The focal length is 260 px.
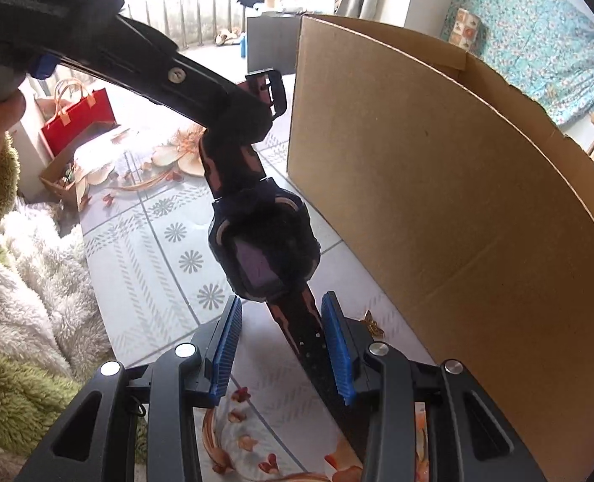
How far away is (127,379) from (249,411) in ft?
0.23

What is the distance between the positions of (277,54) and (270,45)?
0.08 meters

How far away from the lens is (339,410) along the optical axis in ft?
0.34

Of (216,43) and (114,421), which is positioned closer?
(114,421)

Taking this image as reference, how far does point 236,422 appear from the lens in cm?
10.5

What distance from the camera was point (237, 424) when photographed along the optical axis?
0.10m

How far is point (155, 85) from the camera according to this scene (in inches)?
3.05

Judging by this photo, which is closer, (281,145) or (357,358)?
(357,358)

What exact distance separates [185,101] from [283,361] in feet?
0.43

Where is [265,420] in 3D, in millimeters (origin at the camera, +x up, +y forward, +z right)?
(-90, 107, -14)

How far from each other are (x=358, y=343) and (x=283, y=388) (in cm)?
5.8

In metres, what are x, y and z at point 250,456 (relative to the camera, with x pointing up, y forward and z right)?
(-0.108, 0.095, -0.021)

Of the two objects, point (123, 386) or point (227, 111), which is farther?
point (227, 111)

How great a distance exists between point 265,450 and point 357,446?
0.153 feet

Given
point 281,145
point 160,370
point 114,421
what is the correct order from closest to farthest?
point 114,421 < point 160,370 < point 281,145

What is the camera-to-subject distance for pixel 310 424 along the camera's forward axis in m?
0.11

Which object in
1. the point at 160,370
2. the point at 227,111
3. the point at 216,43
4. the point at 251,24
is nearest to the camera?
the point at 160,370

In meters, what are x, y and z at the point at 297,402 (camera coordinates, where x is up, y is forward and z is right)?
(-0.082, 0.114, 0.001)

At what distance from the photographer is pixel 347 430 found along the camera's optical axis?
4.02 inches

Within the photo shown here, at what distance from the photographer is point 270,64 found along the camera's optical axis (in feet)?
4.29

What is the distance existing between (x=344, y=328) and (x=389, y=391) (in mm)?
35

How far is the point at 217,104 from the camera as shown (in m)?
0.09

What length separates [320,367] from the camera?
104mm
